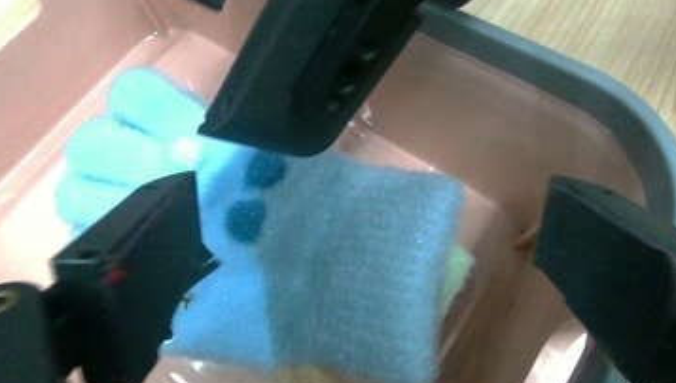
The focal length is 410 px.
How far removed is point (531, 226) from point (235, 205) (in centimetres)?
12.5

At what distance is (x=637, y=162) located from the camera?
10.7 cm

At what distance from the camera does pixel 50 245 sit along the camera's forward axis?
0.672 feet

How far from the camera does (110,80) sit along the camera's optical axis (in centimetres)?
23.9

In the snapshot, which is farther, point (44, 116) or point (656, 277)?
point (44, 116)

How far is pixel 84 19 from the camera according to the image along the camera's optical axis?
0.214 metres

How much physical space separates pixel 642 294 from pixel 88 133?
0.145 m

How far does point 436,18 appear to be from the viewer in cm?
12.3

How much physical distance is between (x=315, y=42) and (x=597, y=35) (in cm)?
21.6

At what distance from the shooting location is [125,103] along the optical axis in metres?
0.131

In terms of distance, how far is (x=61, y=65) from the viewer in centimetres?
21.7

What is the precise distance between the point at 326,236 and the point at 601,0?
0.710 feet

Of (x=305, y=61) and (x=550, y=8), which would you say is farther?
(x=550, y=8)

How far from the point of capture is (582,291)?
0.275 feet

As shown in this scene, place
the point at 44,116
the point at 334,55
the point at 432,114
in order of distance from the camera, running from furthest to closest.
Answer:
the point at 44,116 → the point at 432,114 → the point at 334,55

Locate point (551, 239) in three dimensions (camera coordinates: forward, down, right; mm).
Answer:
(94, 11, 49)

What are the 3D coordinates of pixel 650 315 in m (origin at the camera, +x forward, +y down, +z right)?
(0.068, 0.020, 0.051)

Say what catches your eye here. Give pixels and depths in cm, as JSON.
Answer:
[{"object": "pink plastic tub", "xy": [515, 114], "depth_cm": 13.4}, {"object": "blue knitted glove", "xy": [347, 258], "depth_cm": 11.3}]
